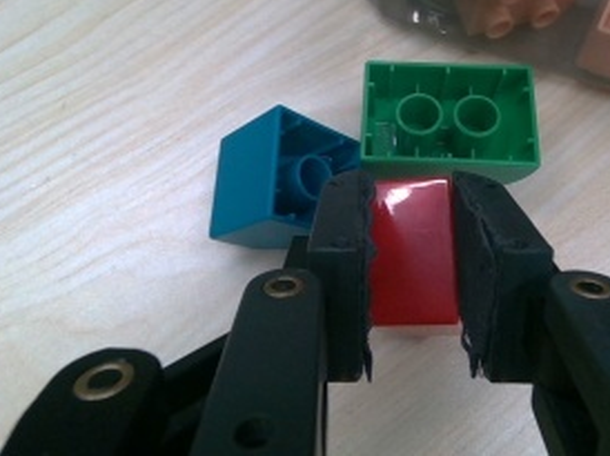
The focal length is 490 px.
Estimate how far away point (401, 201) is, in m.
0.104
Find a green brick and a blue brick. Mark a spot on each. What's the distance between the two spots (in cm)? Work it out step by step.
Green brick: at (450, 127), depth ≈ 13.9 cm
Blue brick: at (270, 181), depth ≈ 12.1 cm
Offset across the image ≈ 5.1 cm
Depth offset = 13.9 - 12.1 = 1.8 cm
Total distance = √(offset across the image² + depth offset²) = √(5.1² + 1.8²) = 5.4 cm
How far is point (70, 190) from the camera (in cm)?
15.6
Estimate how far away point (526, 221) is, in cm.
8.6
